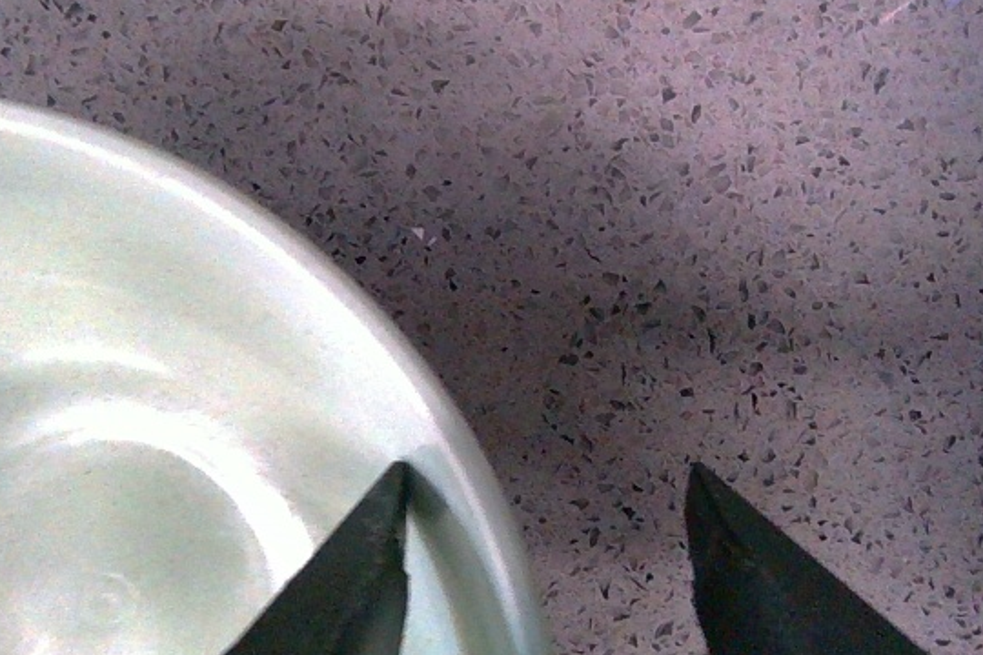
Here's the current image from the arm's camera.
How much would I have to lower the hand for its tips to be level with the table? 1.9 cm.
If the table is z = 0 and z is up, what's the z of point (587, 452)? 0.0 cm.
